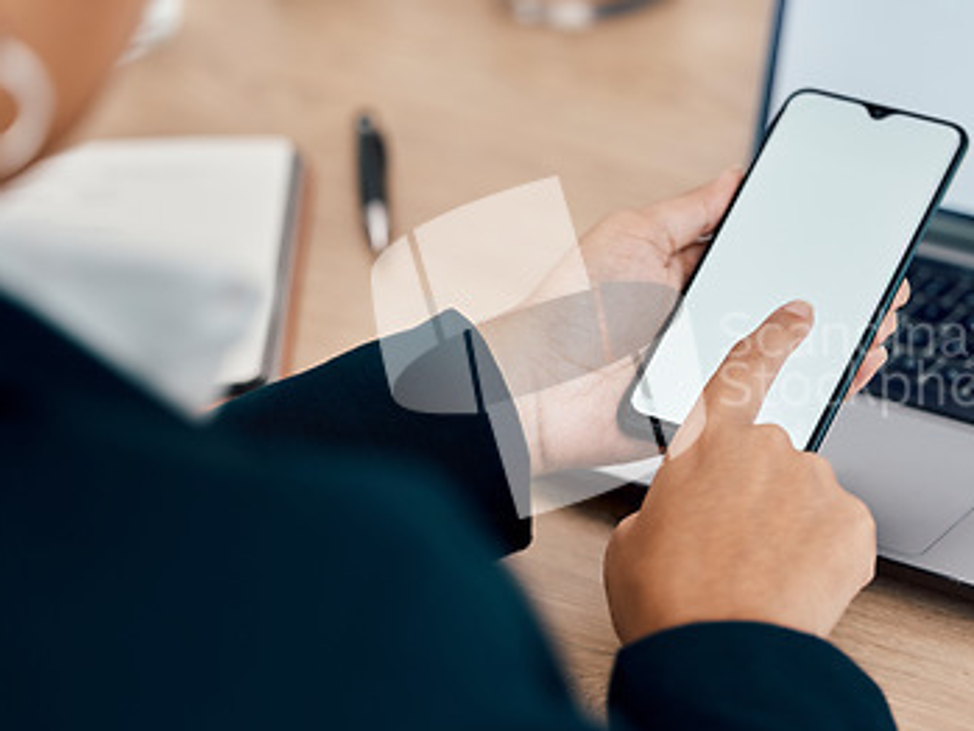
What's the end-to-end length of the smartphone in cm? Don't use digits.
Eighteen centimetres
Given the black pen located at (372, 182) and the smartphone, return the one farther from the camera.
The black pen
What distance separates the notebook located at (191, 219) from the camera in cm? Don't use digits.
One hundred fourteen centimetres
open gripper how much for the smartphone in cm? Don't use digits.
Eight centimetres
